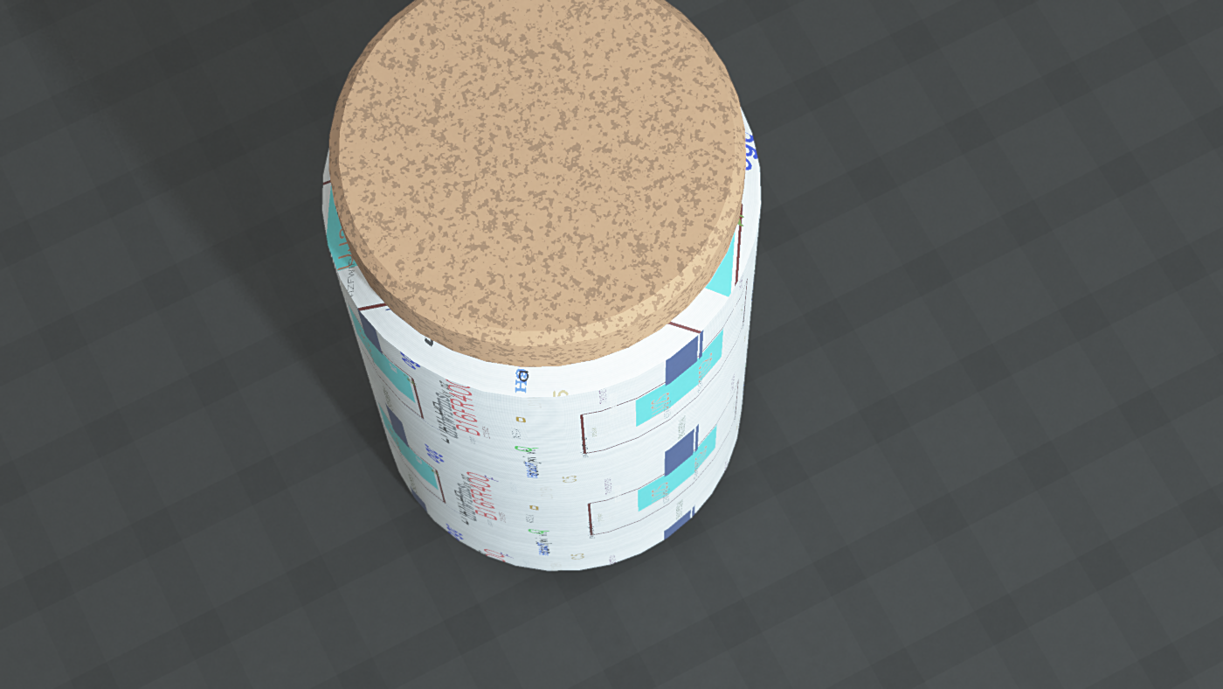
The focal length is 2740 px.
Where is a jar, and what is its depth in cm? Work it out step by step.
Position in the image: (548, 267)
Endpoints: (341, 285), (752, 285)
Size in the image = 752 − 341 = 411 px
Real size ≈ 7.5 cm
Distance from the camera = focal length × real size / size in the image = 2740 × 7.5 / 411 = 50.0 cm
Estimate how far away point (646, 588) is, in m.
0.601
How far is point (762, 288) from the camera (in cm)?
62.4
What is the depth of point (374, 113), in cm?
48.1
